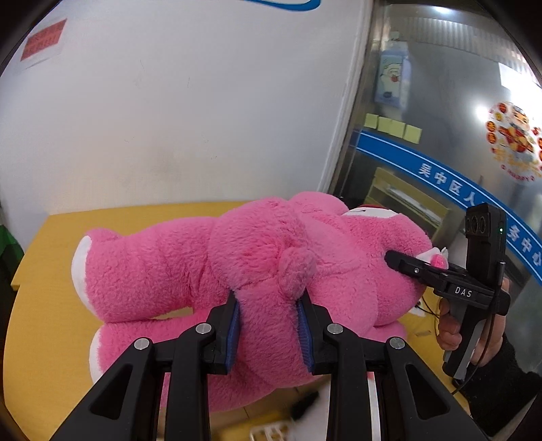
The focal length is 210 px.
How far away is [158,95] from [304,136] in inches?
25.27

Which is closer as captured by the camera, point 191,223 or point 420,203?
point 191,223

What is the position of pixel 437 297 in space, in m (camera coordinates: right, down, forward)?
(0.510, 0.191, 0.459)

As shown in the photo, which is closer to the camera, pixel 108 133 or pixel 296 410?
pixel 296 410

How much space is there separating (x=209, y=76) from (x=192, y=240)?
0.710 metres

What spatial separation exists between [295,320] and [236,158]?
0.785 metres

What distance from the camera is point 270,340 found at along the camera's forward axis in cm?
9.5

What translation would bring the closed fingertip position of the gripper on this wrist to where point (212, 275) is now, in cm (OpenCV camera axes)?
(-3.2, -1.1, -1.6)

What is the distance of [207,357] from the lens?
6.5cm

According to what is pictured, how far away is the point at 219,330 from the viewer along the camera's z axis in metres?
0.078

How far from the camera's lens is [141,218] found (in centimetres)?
60.2

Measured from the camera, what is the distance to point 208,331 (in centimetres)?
7.5

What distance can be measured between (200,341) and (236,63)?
81.7 cm

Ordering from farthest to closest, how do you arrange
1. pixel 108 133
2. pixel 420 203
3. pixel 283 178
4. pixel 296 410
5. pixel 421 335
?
pixel 283 178
pixel 420 203
pixel 108 133
pixel 421 335
pixel 296 410

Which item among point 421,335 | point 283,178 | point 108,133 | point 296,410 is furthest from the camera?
point 283,178

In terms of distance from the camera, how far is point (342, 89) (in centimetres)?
79.9

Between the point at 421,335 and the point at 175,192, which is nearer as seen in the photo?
the point at 421,335

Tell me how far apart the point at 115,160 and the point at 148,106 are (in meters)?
0.223

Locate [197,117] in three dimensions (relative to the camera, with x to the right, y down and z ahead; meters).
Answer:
(-0.249, -0.409, 0.622)

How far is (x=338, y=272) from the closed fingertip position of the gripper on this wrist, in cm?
4.8

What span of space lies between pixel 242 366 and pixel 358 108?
1.146 meters

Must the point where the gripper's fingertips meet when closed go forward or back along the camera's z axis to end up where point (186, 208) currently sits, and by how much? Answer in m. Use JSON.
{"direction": "forward", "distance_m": 0.594}

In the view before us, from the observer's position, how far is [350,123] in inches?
35.79

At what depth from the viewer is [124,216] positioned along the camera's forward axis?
589 mm

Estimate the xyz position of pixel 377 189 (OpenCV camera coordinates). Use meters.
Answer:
(0.509, -0.209, 0.865)

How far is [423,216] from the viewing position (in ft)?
2.240

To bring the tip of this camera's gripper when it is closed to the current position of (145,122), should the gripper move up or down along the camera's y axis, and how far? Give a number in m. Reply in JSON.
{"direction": "up", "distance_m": 0.410}
